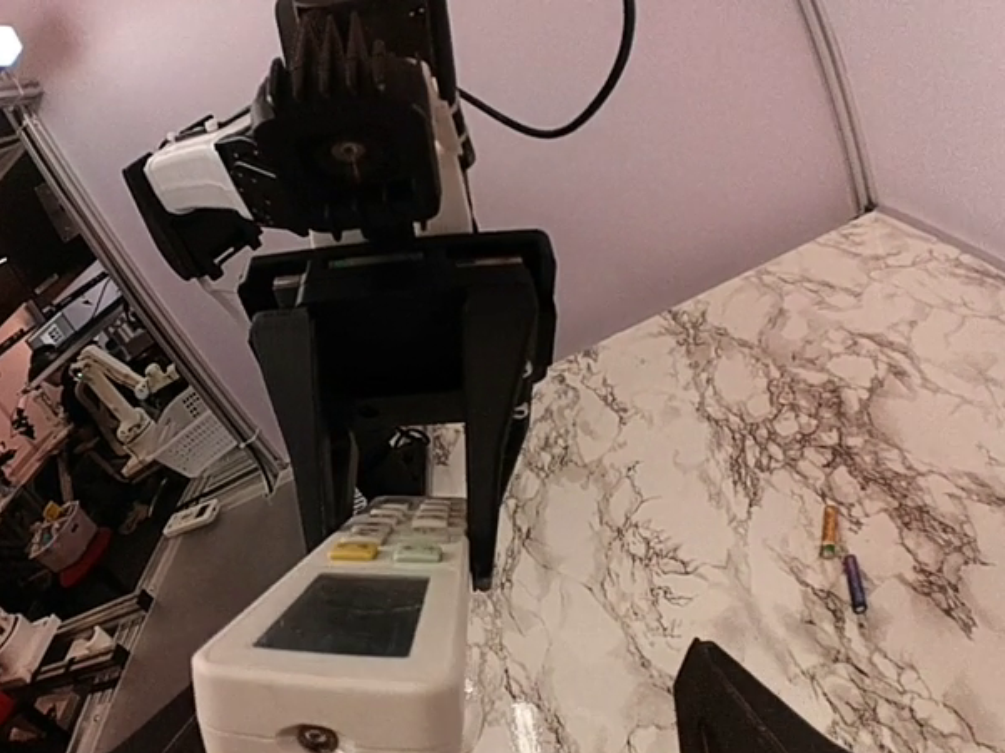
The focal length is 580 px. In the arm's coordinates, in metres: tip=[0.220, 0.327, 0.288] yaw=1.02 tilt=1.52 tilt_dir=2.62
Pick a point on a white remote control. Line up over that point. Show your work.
White remote control: at (328, 692)
Where the gripper would land: (470, 684)
Error right in the image ≈ -0.001 m
Error up in the image ≈ -0.022 m
Image right, in the arm's axes = (cos(yaw), sin(yaw)) = (cos(1.02), sin(1.02)) = (0.523, 0.852)
Image up, in the arm's axes = (-sin(yaw), cos(yaw)) = (-0.852, 0.523)
Move = error right * image right + error up * image up = -0.001 * (0.523, 0.852) + (-0.022) * (-0.852, 0.523) = (0.018, -0.012) m
Target = tip + move = (0.220, 0.327) + (0.018, -0.012) = (0.238, 0.315) m
Distance to move = sqrt(0.018^2 + (-0.012)^2) = 0.022 m
Lined up to begin with (within 0.02 m)? 0.022 >= 0.02, so no
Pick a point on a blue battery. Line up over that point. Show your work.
Blue battery: at (858, 596)
Where the gripper would land: (470, 684)
Error right in the image ≈ 0.153 m
Error up in the image ≈ 0.136 m
Image right, in the arm's axes = (cos(yaw), sin(yaw)) = (cos(1.02), sin(1.02)) = (0.523, 0.852)
Image up, in the arm's axes = (-sin(yaw), cos(yaw)) = (-0.852, 0.523)
Move = error right * image right + error up * image up = 0.153 * (0.523, 0.852) + 0.136 * (-0.852, 0.523) = (-0.036, 0.201) m
Target = tip + move = (0.220, 0.327) + (-0.036, 0.201) = (0.184, 0.528) m
Distance to move = sqrt((-0.036)^2 + 0.201^2) = 0.204 m
Lined up to begin with (within 0.02 m)? 0.204 >= 0.02, so no
